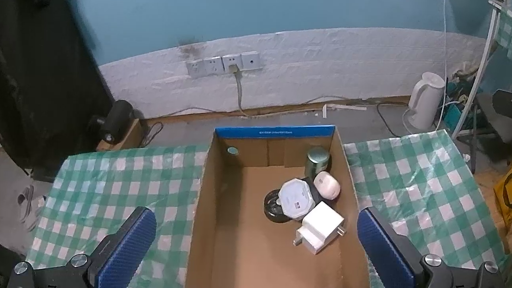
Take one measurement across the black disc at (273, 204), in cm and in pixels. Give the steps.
Actual size ≈ 6.1 cm
Endpoints: (268, 192), (281, 223)
Apparent size = √((281 − 268)² + (223 − 192)²) = 34 px
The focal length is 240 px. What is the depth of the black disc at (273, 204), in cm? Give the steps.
Depth = focal length × actual size ÷ apparent size = 240 × 6.1 ÷ 34 = 43.1 cm
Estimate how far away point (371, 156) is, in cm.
50.8
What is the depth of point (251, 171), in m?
0.513
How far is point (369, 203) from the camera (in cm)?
44.6
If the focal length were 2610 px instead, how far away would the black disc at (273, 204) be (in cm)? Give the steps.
Depth = focal length × actual size ÷ apparent size = 2610 × 6.1 ÷ 34 = 468.3 cm
